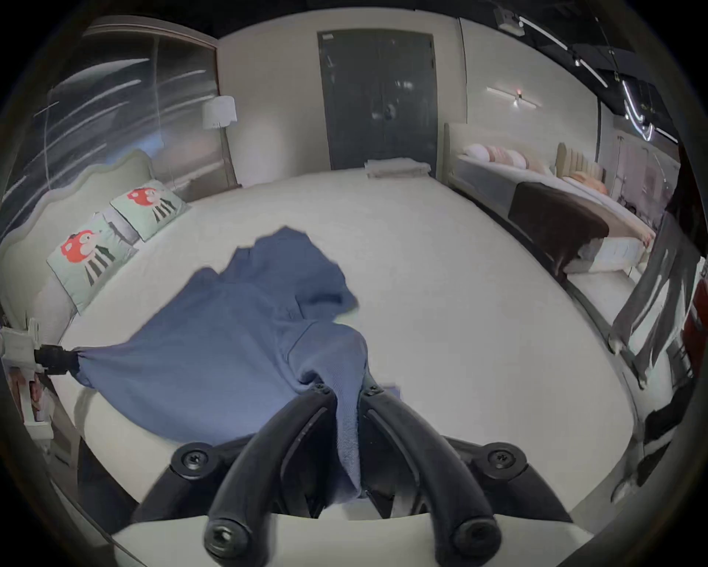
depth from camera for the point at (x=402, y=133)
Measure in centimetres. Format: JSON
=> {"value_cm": 221.1}
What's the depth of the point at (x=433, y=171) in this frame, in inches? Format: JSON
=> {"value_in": 100.1}
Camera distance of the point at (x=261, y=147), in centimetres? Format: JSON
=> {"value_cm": 219.4}
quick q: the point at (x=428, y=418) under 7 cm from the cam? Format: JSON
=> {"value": false}
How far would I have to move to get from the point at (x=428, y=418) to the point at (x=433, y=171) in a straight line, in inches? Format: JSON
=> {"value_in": 122.7}
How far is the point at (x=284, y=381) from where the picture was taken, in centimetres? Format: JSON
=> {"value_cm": 18.3}
